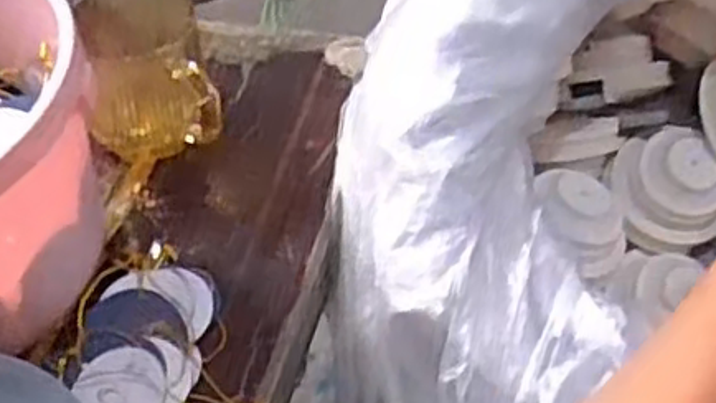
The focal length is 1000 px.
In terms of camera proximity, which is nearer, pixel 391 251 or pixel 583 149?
pixel 391 251

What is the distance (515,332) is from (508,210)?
2.57 inches

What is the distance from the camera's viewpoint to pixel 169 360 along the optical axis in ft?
1.637

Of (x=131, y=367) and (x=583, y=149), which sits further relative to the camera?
(x=583, y=149)

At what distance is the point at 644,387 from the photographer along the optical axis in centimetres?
32.8

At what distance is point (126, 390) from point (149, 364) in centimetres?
1.8

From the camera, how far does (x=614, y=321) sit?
522mm

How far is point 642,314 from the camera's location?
580 mm

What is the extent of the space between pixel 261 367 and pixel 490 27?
0.694 feet

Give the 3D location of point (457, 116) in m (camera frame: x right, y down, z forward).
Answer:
(0.051, -0.043, 0.530)

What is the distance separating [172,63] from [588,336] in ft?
0.876

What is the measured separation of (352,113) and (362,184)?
4.4cm

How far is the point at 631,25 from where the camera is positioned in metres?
0.675

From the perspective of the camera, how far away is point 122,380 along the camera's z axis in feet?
1.615

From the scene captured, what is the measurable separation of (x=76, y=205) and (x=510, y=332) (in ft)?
0.759

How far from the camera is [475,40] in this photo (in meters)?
0.525

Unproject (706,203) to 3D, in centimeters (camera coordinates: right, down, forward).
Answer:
(21.8, 0.3, 64.4)

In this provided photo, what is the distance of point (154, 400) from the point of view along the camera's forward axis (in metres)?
0.484

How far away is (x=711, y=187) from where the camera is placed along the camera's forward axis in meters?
0.641

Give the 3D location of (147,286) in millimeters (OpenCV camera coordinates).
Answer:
(-113, 46, 533)
